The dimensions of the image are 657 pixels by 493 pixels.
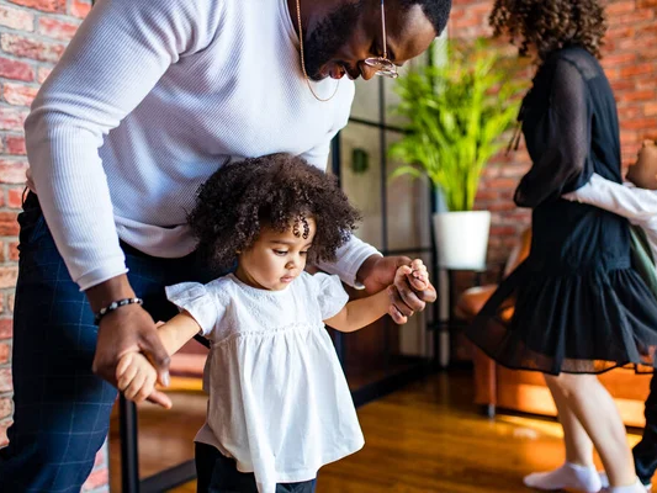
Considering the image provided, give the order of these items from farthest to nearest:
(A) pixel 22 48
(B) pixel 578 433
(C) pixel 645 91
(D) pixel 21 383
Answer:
(C) pixel 645 91
(B) pixel 578 433
(A) pixel 22 48
(D) pixel 21 383

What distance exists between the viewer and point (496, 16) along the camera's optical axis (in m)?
2.00

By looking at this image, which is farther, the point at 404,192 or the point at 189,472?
the point at 404,192

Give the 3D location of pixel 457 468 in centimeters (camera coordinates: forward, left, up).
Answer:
(244, -49, -85)

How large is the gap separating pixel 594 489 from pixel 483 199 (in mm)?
2183

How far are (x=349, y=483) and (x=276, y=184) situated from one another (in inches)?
62.8

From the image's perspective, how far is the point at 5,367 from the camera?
1.76 m

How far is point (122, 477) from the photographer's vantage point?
6.27 ft

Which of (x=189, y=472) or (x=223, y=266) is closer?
(x=223, y=266)

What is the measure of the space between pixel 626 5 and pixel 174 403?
3.10 m

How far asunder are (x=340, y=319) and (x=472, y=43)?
3.16 meters

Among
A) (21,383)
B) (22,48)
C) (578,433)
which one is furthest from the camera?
(578,433)

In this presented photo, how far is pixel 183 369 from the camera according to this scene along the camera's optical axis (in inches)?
106

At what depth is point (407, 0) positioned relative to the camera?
948mm

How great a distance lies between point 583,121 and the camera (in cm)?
179

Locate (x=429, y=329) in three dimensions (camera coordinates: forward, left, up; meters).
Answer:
(4.04, -0.64, -0.52)

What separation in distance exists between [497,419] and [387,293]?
2.14 metres

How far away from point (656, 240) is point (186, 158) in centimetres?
144

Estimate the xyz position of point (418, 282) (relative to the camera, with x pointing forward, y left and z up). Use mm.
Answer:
(1086, -152, -62)

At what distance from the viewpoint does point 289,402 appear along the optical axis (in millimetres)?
1107

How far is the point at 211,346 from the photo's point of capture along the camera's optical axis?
1140 millimetres

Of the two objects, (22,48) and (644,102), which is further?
(644,102)

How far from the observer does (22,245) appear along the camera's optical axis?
104cm
